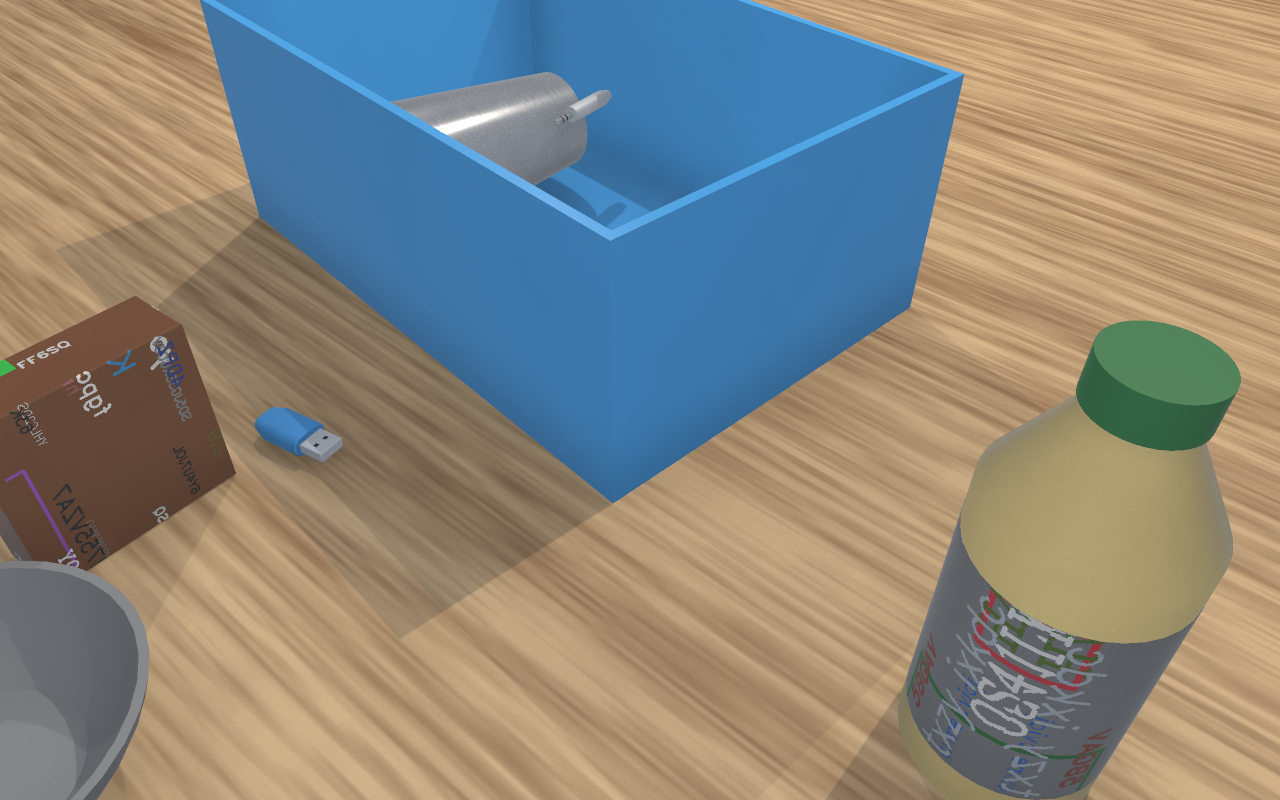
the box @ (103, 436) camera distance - 33.9 centimeters.
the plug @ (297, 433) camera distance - 40.0 centimeters.
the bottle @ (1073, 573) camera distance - 22.3 centimeters.
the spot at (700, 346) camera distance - 37.3 centimeters.
